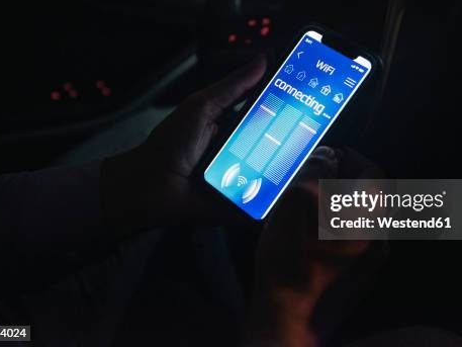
Can you estimate how long the smartphone at column 287, row 119 is? A rough figure will do. Answer: 5 inches
Looking at this photo, what's the depth of the smartphone at column 287, row 119? A rough figure will do. Answer: 18 inches
